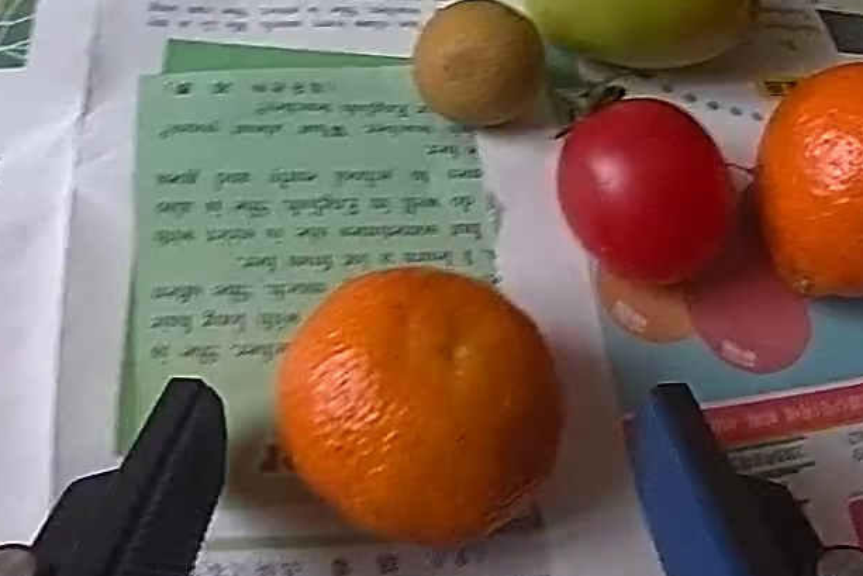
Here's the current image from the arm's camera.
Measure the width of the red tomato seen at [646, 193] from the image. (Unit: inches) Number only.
1.3
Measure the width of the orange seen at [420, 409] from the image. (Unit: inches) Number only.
1.5
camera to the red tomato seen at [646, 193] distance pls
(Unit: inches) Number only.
5.4
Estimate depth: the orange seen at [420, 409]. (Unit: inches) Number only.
4.1
